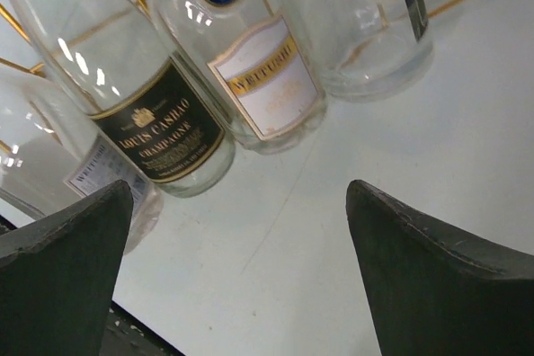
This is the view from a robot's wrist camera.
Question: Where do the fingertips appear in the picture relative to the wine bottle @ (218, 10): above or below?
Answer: Below.

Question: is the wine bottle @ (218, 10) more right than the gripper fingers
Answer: Nope.

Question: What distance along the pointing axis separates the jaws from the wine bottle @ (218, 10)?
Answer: 13.1cm.

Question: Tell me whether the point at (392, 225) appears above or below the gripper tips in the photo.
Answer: Below.

